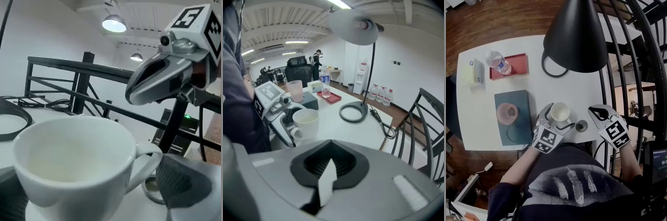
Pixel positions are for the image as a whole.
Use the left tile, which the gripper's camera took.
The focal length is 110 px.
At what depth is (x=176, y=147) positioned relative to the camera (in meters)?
3.519

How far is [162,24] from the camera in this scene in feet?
9.000

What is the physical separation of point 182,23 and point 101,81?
4.141 metres

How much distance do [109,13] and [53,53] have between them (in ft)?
6.665

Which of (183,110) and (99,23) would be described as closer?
(183,110)

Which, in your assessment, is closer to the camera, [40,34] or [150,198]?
[150,198]

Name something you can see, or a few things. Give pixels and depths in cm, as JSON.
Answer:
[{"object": "cup", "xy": [73, 169], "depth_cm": 11.4}]

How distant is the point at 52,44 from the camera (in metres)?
2.214

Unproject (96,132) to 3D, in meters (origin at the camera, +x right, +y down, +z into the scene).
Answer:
(-0.013, 0.022, 0.110)

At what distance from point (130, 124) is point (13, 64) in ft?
13.107

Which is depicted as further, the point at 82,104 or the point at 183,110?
the point at 82,104

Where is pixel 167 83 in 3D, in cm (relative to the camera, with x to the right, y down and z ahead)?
(8.0, -3.7, 15.1)

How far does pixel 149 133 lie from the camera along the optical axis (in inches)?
157.38

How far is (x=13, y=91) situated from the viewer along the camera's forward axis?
1832mm

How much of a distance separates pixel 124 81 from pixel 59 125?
575 mm

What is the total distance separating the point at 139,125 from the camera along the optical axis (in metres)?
4.102

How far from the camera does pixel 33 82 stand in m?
2.176

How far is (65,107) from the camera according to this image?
401 mm
